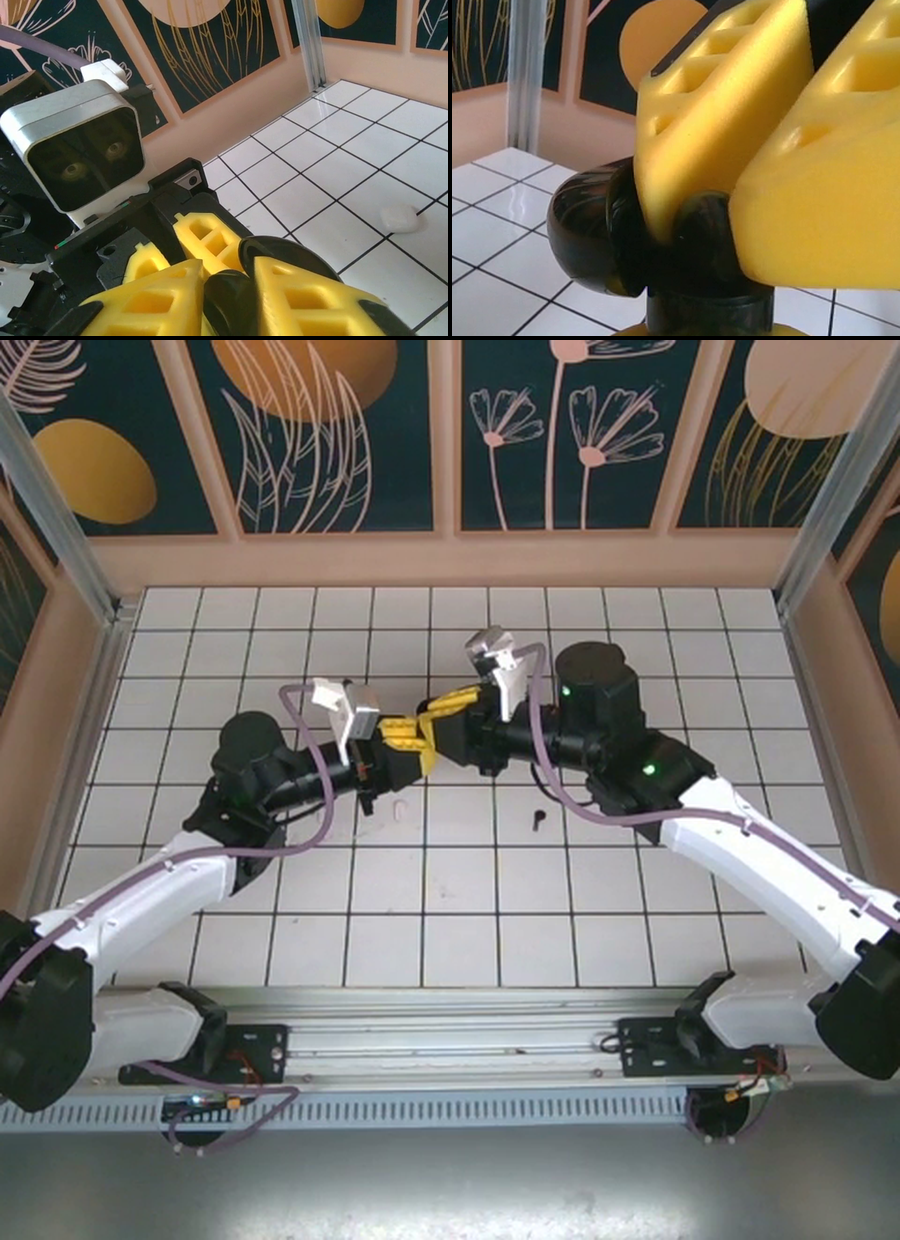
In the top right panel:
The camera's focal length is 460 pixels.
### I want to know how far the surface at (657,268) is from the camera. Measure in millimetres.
72 mm

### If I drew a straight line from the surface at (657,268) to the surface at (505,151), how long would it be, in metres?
0.805 m

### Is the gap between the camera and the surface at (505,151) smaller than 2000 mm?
Yep

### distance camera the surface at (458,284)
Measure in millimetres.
496 mm

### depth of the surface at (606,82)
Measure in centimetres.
79.6 cm

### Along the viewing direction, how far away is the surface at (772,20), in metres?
0.096 m

